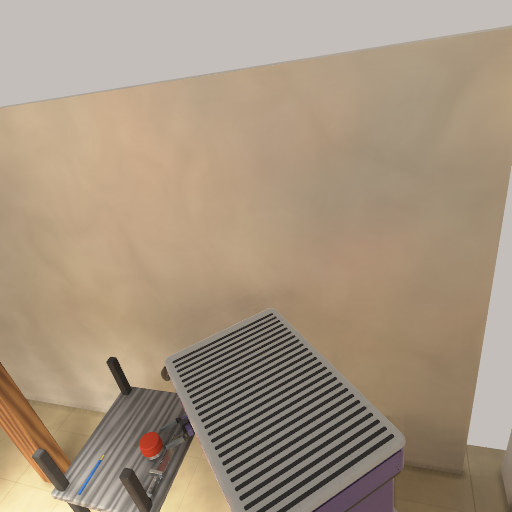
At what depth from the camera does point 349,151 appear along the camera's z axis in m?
1.63

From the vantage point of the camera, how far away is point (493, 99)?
138.8 cm

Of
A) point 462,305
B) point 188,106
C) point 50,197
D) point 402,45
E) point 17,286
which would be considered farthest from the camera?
point 17,286

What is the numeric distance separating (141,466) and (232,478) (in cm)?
121.8

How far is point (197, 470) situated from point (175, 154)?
2.24 m

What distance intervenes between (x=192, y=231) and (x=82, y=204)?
663 mm

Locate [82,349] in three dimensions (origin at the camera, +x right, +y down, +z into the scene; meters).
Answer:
(-1.313, 0.708, 3.006)

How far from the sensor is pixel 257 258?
6.763ft

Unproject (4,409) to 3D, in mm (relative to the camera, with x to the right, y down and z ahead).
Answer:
(-1565, 955, 2471)

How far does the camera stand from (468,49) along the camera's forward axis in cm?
133.2

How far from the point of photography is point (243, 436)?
117.8 centimetres

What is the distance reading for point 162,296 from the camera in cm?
242.9

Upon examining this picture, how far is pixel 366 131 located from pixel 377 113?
0.08 metres

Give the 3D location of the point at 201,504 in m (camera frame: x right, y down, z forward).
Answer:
(-0.362, 1.648, 2.634)

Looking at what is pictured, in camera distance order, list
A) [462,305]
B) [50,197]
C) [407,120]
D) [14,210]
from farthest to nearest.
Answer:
[14,210] > [50,197] > [462,305] > [407,120]

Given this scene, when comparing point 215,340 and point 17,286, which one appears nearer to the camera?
point 215,340

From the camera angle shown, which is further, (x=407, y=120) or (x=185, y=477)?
(x=185, y=477)

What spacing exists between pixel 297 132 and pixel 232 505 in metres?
1.33

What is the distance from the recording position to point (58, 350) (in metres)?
3.11

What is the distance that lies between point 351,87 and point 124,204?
128.6 centimetres

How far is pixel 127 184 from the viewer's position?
6.717 ft

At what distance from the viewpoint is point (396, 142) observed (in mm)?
1557

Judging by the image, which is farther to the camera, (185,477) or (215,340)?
(185,477)
